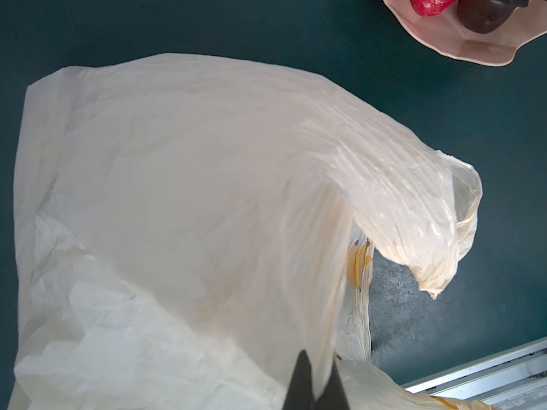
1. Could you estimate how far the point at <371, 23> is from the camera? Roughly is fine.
Roughly 32 cm
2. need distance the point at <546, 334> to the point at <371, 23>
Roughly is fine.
Roughly 43 cm
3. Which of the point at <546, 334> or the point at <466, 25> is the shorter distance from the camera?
The point at <466, 25>
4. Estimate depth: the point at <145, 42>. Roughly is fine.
Roughly 33 cm
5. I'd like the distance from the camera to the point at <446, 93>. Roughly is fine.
Roughly 33 cm
